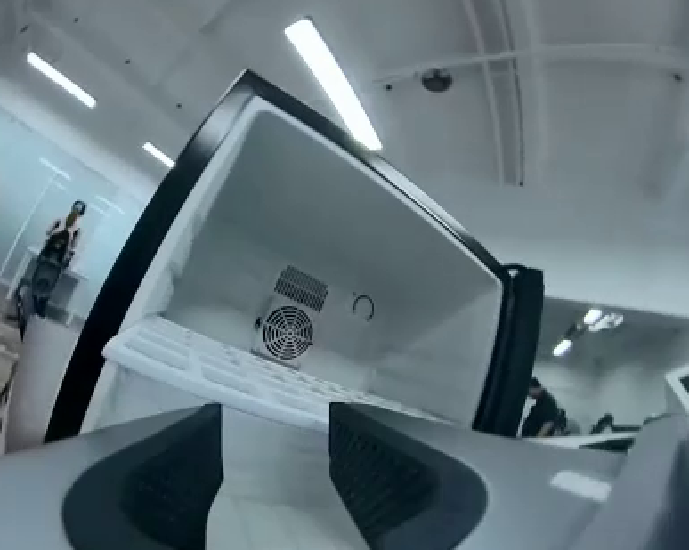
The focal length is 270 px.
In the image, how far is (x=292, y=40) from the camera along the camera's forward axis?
4.594 ft

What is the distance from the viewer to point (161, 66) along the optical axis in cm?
206.8

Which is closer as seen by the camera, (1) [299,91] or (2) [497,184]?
(1) [299,91]

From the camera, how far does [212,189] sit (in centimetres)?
18.1

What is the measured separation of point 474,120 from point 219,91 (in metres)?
2.545

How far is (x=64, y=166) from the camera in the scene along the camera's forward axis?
86.59 inches

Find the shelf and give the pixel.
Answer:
[221, 365]

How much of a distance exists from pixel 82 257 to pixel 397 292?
408.3 centimetres

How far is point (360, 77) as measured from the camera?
201.6 cm

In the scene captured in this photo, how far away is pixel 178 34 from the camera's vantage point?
174.4 cm

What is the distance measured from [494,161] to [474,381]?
2788 millimetres

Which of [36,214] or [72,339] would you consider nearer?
[72,339]

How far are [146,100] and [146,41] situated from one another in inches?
37.00

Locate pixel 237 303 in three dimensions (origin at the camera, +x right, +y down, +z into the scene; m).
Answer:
(-0.147, 0.040, 0.352)

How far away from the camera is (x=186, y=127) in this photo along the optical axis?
2917mm

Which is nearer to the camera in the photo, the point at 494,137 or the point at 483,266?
the point at 483,266

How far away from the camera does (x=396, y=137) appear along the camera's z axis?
2.534 metres

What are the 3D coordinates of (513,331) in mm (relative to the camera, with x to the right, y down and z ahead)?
(215, 69, 325)
